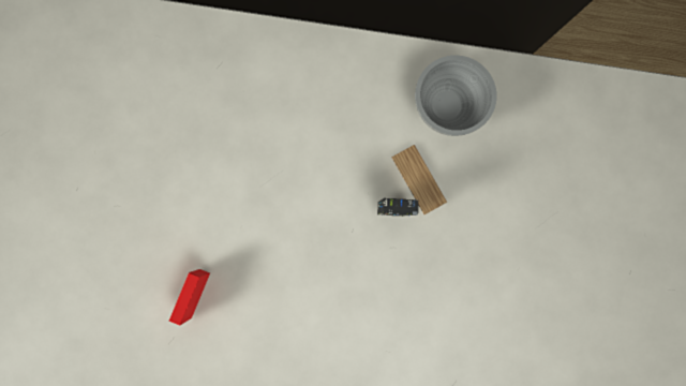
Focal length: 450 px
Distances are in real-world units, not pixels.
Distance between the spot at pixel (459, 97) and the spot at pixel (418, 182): 0.108 meters
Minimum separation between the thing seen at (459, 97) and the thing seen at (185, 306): 0.278 meters
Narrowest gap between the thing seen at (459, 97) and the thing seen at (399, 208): 0.077 meters
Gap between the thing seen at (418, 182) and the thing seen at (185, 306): 0.236 meters
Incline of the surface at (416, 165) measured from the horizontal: 0°
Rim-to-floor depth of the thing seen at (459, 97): 0.041 meters
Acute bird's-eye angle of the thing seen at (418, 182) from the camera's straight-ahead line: 33°
